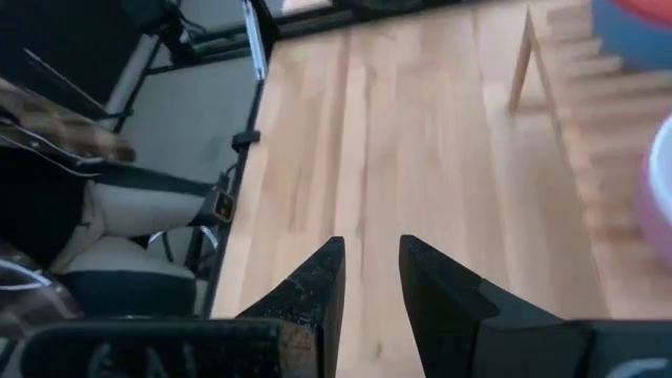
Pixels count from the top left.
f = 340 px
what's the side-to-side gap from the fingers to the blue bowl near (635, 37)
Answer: right 226 millimetres
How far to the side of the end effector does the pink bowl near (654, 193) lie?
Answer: right 181 millimetres
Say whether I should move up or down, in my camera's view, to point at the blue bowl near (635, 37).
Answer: up
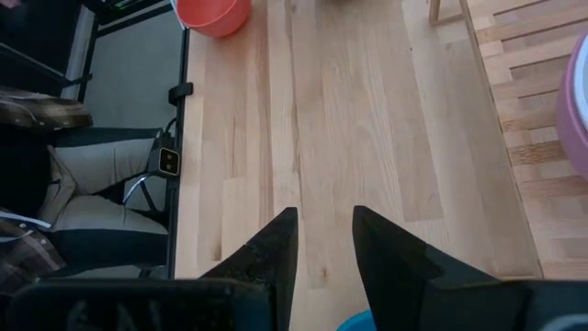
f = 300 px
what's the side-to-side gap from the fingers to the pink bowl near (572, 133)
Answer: right 144 millimetres
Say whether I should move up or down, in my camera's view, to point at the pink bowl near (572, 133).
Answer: up
